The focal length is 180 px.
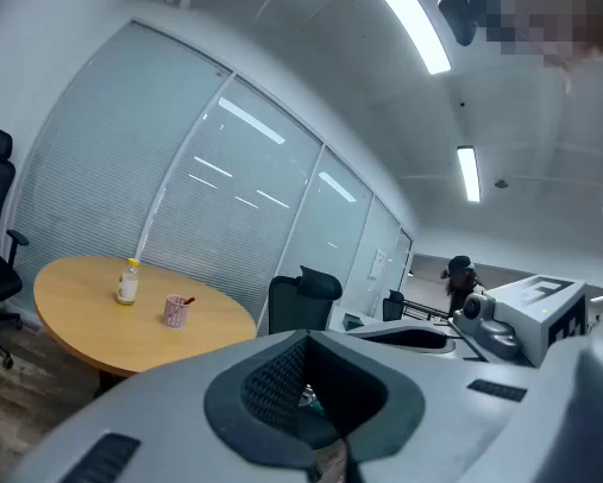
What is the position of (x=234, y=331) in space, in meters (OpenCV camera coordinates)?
(-0.303, 0.404, 0.737)

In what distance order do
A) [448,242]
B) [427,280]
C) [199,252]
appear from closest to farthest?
1. [199,252]
2. [448,242]
3. [427,280]

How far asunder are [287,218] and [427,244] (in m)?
3.688

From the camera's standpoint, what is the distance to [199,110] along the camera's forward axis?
3.656 ft

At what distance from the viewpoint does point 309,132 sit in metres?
1.741

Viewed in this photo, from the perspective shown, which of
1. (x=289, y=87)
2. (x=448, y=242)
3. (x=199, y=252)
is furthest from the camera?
(x=448, y=242)

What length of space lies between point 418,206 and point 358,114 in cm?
262.2

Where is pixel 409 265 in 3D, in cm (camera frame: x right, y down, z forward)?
(251.6, 56.8, 376.0)

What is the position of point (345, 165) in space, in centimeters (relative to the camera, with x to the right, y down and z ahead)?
(54.6, -95.3, 212.0)

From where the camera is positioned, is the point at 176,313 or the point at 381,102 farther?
the point at 381,102

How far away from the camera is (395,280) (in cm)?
346.1

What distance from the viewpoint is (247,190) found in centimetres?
146.7

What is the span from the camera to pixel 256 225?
155.5cm

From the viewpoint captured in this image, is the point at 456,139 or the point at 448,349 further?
the point at 456,139

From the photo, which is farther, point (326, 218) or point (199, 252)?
point (326, 218)

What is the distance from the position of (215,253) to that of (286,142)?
47.64 inches

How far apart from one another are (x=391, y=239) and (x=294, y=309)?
2690mm

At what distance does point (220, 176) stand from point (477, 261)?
4.883 metres

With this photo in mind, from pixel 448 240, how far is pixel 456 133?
94.77 inches

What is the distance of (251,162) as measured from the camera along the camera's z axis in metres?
1.448

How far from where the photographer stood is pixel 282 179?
1.641 meters

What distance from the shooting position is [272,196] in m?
1.612

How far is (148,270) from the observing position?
3.153 feet
